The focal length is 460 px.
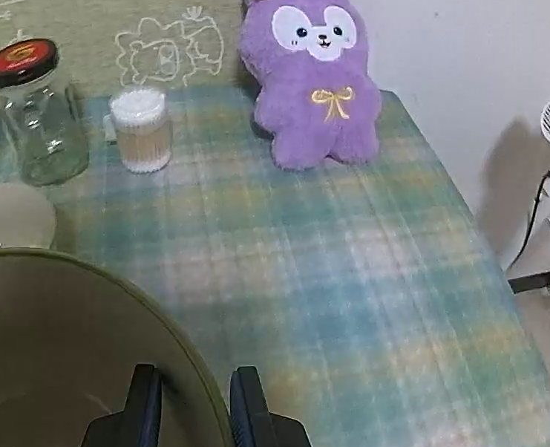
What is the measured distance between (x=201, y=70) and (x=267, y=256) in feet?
0.871

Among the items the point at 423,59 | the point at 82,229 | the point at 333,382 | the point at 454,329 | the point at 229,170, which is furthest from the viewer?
the point at 423,59

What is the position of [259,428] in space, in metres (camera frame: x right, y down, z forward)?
(-0.002, 0.042, 0.088)

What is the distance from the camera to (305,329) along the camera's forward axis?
35.3cm

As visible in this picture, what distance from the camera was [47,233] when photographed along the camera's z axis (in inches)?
12.24

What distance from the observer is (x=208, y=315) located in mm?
353

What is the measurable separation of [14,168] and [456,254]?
1.546ft

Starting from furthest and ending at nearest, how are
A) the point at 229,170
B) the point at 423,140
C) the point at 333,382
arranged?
the point at 423,140, the point at 229,170, the point at 333,382

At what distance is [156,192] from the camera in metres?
0.435

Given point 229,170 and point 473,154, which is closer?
point 229,170

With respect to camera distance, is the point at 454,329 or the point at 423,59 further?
the point at 423,59

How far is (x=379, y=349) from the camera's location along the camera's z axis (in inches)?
13.64

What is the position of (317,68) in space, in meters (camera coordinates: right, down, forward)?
(0.045, -0.149, 0.426)

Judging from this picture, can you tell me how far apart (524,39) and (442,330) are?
1.618 feet

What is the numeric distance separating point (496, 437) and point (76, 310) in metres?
0.330

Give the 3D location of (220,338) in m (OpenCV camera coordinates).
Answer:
(-0.040, 0.088, 0.341)

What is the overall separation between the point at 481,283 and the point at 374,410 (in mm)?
170

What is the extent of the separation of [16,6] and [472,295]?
0.544 m

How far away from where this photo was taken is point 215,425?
3.76 inches

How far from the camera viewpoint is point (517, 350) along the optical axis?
1.166 feet

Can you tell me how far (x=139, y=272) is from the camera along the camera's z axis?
0.373 metres

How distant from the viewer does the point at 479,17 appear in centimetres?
54.4

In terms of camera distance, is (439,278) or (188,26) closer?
(439,278)
